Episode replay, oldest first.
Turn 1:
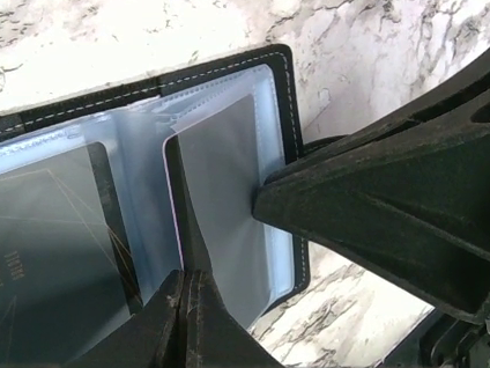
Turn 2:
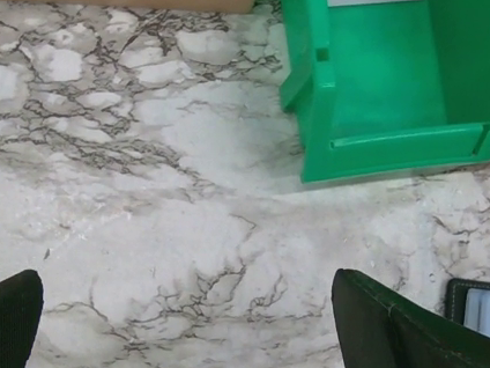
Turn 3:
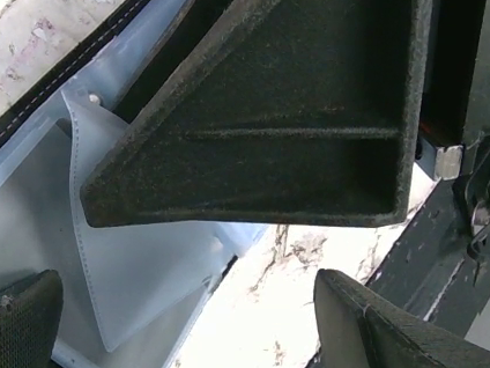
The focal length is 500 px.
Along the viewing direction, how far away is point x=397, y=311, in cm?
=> Depth: 10.8 centimetres.
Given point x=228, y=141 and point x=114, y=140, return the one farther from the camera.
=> Looks like point x=114, y=140.
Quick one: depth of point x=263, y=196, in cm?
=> 12.7 centimetres or so.
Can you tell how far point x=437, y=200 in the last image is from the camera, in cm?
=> Maybe 33.7 centimetres.
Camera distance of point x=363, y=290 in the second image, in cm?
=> Around 12.3 centimetres.
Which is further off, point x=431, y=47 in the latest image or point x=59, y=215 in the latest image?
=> I think point x=59, y=215 in the latest image.
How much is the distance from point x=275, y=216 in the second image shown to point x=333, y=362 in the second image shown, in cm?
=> Just about 9.8 centimetres.
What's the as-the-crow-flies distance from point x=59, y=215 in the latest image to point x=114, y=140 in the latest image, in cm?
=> Just about 2.9 centimetres.
